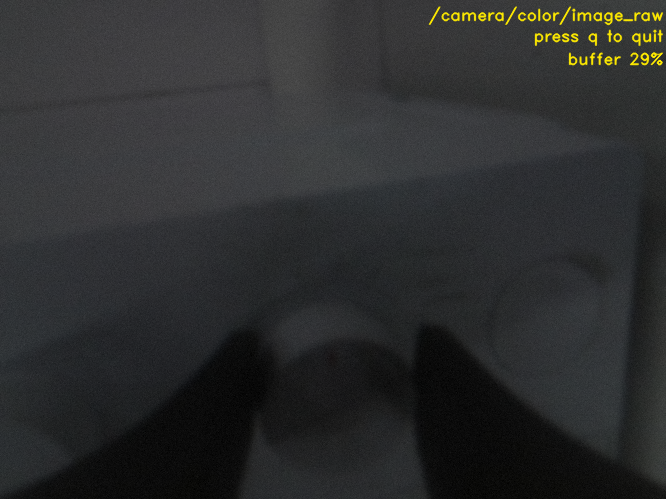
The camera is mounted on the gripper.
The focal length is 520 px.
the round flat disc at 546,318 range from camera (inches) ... 5.7
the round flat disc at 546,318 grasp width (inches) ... 1.4
